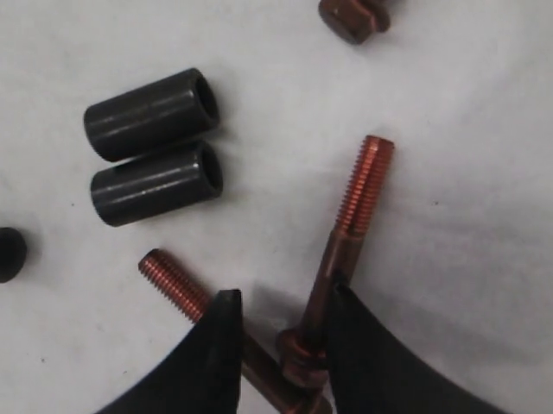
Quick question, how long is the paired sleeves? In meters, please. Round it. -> 0.04 meters
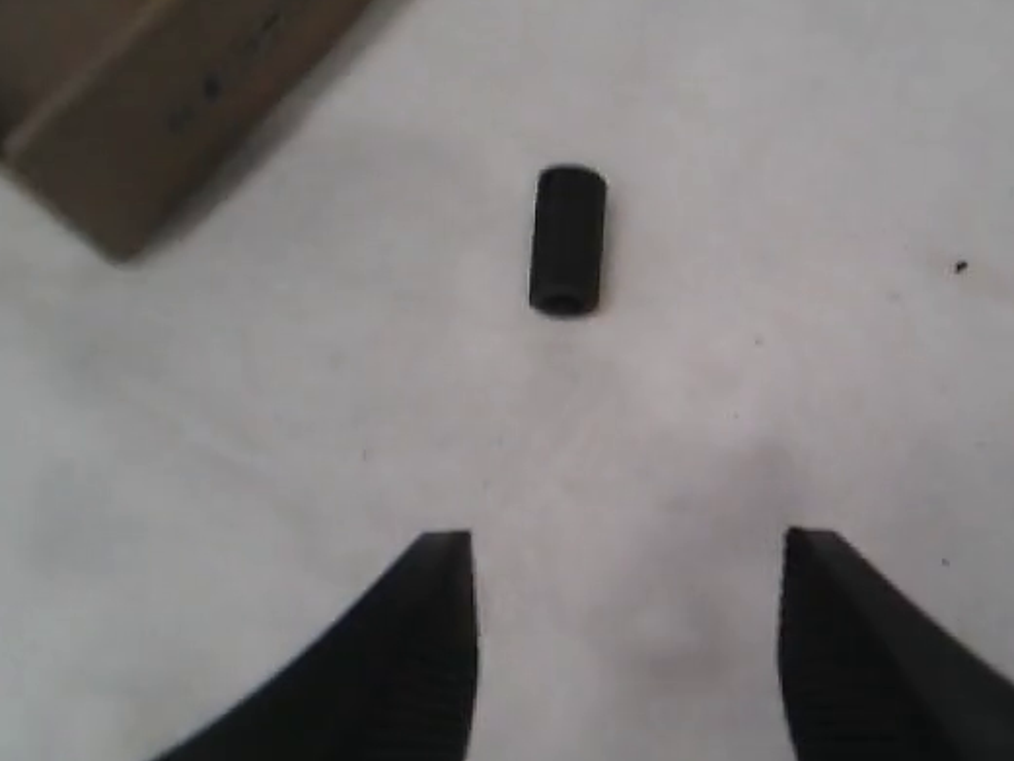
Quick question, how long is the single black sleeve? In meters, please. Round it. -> 0.04 meters
